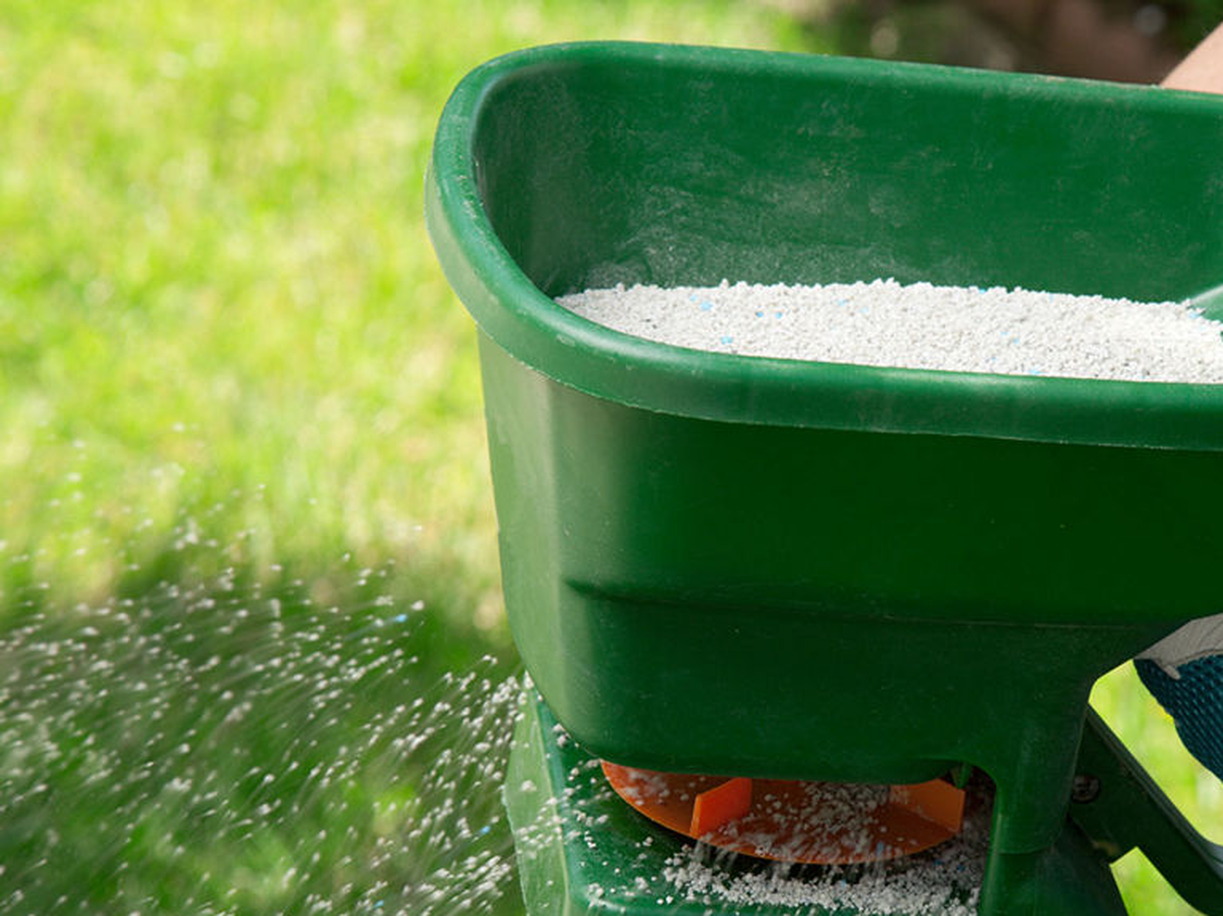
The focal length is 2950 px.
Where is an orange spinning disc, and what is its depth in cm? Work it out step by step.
Position in the image: (795, 813)
Edges: (620, 795), (958, 829)
Size in the image = √((958 - 620)² + (829 - 795)²) = 340 px
Physical size ≈ 10.4 cm
Distance from the camera = focal length × physical size / size in the image = 2950 × 10.4 / 340 = 90.2 cm
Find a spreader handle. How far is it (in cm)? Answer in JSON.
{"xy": [1182, 846], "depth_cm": 97.1}
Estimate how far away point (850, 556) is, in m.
0.776
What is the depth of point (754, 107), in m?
0.948
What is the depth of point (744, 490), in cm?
76.0
